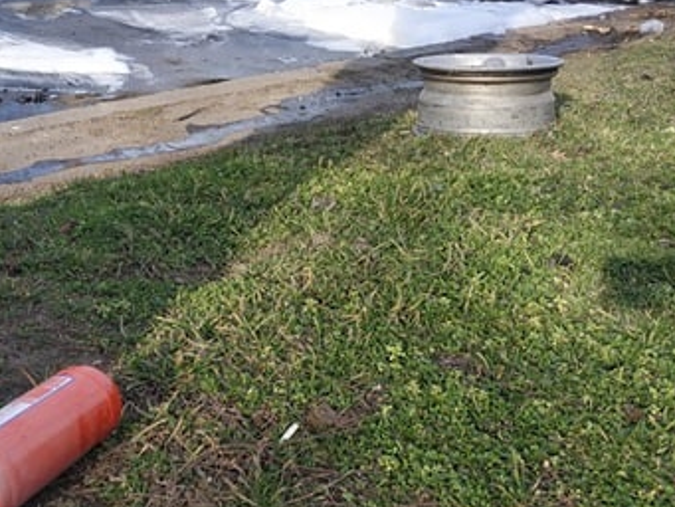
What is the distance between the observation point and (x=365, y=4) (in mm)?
9441

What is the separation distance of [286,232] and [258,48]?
4705mm

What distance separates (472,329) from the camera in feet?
10.1

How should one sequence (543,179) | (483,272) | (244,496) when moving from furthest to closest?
1. (543,179)
2. (483,272)
3. (244,496)

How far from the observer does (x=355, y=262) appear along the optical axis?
3462 mm

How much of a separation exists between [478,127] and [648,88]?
5.91ft

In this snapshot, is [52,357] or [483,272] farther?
[483,272]

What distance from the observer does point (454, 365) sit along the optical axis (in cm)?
291

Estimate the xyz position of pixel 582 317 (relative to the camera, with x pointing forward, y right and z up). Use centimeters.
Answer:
(318, 73, -19)

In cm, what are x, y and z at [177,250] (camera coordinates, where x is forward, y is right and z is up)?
(366, -56, 1)

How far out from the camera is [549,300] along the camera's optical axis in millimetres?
3279

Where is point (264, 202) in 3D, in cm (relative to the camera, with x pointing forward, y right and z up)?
(413, -29, 20)

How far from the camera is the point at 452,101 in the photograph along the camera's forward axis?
5058 millimetres

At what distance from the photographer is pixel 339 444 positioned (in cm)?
257

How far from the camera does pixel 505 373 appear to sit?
2.87 m

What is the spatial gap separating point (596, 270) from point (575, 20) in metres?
6.76

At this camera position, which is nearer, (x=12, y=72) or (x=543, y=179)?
(x=543, y=179)

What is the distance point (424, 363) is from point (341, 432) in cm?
40

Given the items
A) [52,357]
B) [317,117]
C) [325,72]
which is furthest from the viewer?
[325,72]

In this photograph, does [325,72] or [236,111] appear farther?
[325,72]

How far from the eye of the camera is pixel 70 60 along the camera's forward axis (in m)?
7.23

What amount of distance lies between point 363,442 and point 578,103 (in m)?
3.76

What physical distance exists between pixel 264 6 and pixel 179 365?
7.06 meters
